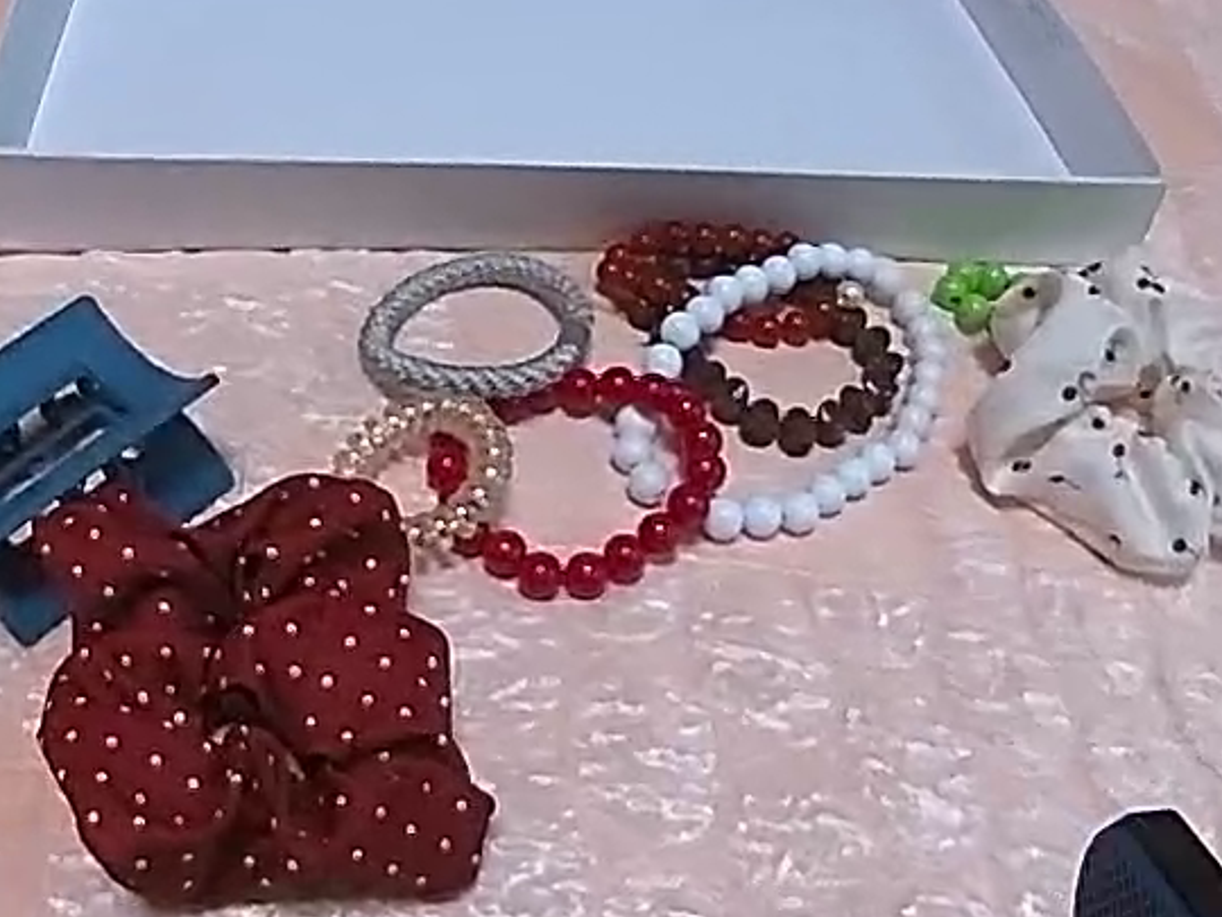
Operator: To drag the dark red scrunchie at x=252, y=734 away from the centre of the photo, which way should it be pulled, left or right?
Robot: Left.
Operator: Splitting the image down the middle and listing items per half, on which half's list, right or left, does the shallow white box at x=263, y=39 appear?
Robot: Left.
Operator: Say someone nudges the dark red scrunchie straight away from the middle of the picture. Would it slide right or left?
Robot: Left.
